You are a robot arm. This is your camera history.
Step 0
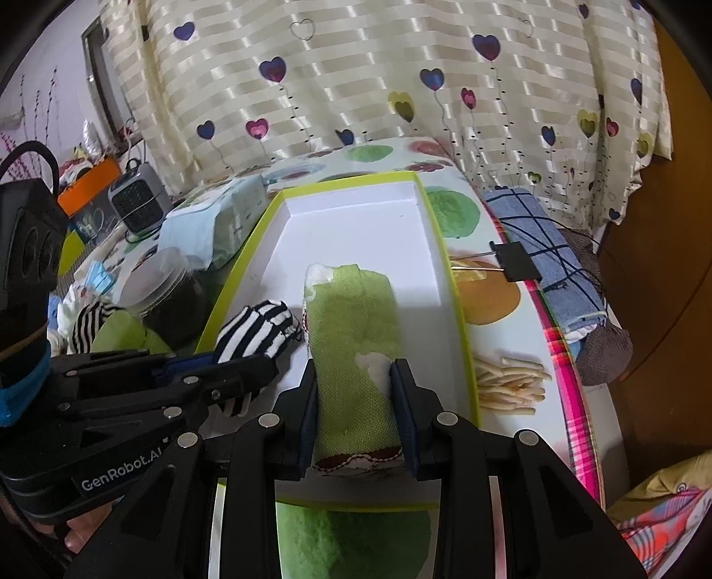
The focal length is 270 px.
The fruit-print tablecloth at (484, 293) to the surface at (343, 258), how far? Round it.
~0.12 meters
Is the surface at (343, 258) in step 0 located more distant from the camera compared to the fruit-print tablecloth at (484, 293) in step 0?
yes
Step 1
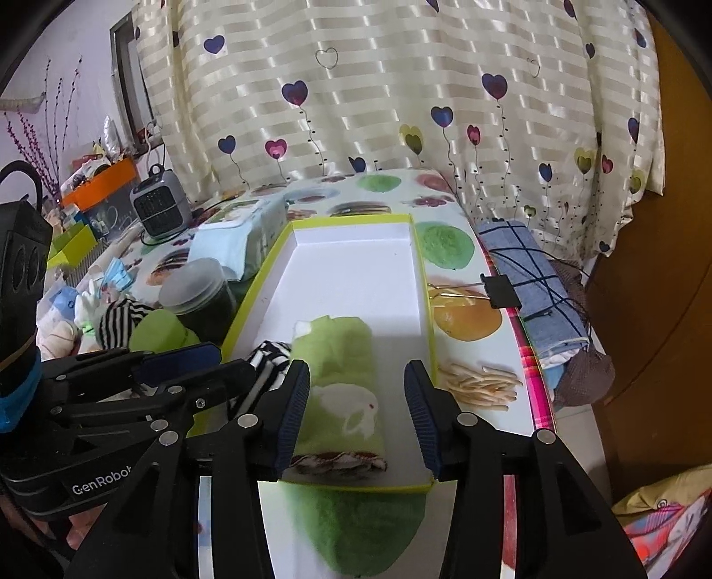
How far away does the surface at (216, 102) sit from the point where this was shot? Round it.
~0.46 meters
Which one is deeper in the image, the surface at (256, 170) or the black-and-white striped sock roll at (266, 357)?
the surface at (256, 170)
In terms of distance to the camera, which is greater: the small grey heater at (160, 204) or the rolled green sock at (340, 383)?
the small grey heater
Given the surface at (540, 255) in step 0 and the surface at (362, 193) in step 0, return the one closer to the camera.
the surface at (362, 193) in step 0
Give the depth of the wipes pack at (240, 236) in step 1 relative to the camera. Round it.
~0.27 meters
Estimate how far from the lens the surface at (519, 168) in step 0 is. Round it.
~0.52 meters
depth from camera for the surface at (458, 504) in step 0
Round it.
~0.04 meters
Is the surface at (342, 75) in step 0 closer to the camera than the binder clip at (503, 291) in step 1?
no
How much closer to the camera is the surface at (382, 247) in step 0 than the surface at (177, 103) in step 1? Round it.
0.19 meters
